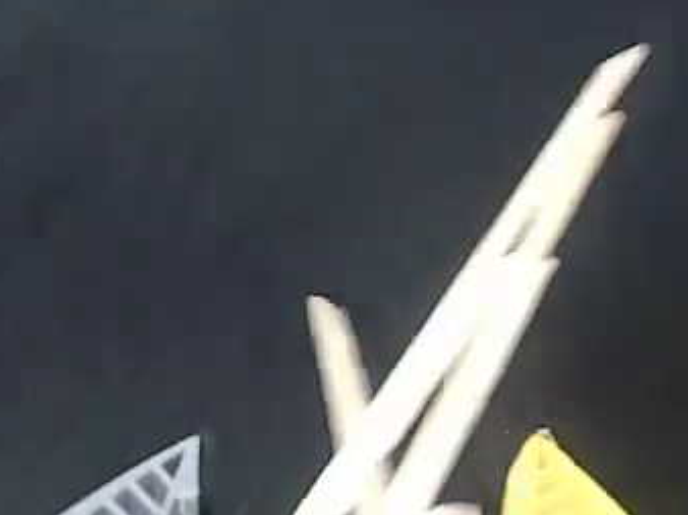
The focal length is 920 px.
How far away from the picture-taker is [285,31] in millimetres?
308

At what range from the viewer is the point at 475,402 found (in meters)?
0.299

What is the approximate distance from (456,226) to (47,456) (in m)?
0.150

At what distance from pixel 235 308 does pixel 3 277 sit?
0.240 feet

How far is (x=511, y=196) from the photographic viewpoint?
312 mm

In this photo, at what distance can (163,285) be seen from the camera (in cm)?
29.0

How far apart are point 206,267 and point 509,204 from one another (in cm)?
10.2

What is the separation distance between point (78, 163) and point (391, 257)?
0.105m

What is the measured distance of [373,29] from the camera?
0.312 meters

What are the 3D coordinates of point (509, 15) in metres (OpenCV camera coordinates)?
(0.055, -0.081, 0.323)

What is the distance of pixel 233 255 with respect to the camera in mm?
295

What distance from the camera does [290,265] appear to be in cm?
29.7

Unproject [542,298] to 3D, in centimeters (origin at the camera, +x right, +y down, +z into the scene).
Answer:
(6.5, 1.4, 30.9)

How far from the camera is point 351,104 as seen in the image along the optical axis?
12.10 inches

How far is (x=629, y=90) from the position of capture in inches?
12.93

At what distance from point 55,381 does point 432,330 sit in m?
0.121

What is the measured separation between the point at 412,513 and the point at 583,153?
133 mm

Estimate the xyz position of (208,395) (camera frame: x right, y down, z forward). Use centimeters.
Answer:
(-4.3, 4.4, 28.6)
